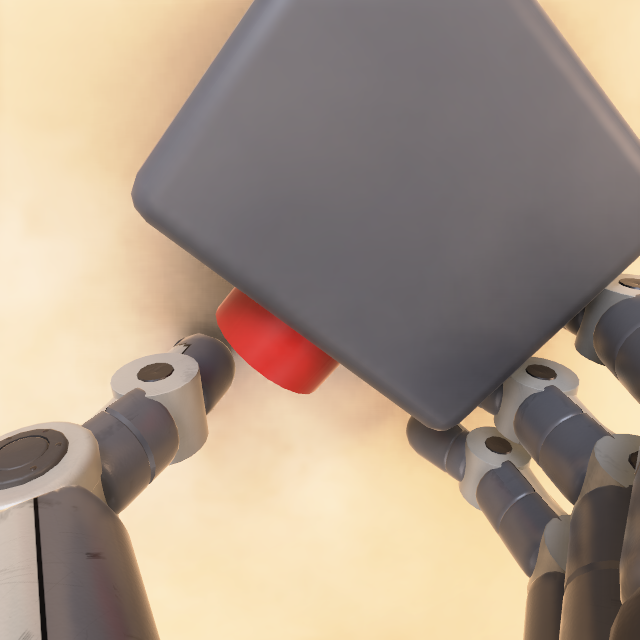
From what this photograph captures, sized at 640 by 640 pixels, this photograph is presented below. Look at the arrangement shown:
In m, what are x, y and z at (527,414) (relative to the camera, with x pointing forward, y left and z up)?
(0.121, -0.060, -0.027)

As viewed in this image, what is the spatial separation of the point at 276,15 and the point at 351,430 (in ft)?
0.514

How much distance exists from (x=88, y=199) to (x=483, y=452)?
0.160 m

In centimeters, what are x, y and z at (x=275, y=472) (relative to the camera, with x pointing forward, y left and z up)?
(19.6, 2.1, -7.1)

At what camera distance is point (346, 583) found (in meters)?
0.229

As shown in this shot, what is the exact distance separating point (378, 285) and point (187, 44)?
0.099 meters

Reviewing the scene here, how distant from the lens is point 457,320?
4.24 inches

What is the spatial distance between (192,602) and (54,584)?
0.193 meters

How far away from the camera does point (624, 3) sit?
0.450ft

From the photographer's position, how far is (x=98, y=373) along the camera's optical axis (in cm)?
16.9

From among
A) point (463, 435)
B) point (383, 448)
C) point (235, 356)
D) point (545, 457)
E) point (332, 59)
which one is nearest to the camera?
point (332, 59)

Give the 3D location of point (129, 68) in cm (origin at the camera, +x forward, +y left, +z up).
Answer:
(13.1, 5.9, 7.8)

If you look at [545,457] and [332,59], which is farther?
[545,457]

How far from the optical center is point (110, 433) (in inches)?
4.11

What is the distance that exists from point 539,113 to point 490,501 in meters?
0.110

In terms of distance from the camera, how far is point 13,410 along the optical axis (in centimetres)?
17.2

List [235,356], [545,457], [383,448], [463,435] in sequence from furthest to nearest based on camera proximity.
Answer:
[383,448] → [235,356] → [463,435] → [545,457]

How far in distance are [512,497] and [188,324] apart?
5.00 inches

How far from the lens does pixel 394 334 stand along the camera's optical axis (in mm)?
108

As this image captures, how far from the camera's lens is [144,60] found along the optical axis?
0.429 feet

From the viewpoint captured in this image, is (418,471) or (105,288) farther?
(418,471)

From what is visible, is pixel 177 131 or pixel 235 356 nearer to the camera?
pixel 177 131

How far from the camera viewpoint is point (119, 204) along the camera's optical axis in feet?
0.479
